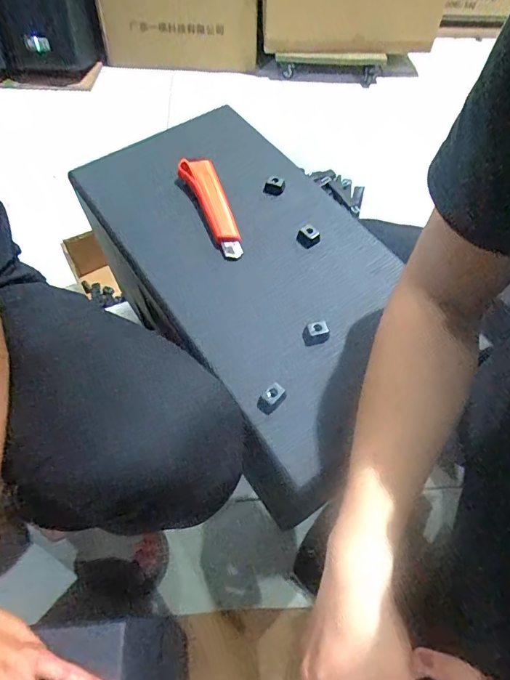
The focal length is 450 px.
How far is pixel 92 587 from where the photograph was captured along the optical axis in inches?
25.21

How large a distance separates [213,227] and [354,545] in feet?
1.121

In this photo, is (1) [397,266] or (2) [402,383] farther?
(1) [397,266]

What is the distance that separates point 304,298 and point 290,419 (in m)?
0.139

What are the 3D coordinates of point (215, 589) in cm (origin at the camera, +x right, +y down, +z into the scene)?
(-5.8, 36.4, 65.6)

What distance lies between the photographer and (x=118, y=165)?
1.885 ft

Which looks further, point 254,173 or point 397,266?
point 254,173

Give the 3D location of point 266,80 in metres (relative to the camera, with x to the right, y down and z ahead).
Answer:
(0.043, -0.988, 1.710)

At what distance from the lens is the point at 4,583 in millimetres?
653

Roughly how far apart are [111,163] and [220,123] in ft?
0.483

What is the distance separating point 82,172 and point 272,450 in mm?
422

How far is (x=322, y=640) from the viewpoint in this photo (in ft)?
1.044

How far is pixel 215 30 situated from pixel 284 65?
28.1 cm

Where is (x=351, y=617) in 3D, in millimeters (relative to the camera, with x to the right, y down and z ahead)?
(67, 192, 311)

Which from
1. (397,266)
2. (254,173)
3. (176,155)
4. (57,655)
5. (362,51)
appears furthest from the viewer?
(362,51)

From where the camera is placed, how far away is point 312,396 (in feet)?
1.355

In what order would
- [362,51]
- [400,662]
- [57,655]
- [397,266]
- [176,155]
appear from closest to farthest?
[400,662], [57,655], [397,266], [176,155], [362,51]

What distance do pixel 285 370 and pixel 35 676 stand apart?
0.316 m

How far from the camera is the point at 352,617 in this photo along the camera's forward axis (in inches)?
12.21

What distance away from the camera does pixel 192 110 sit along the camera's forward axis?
6.165 feet

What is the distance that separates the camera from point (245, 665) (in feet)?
1.999

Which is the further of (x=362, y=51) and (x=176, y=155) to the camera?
(x=362, y=51)

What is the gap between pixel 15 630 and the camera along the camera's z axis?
37.2 cm
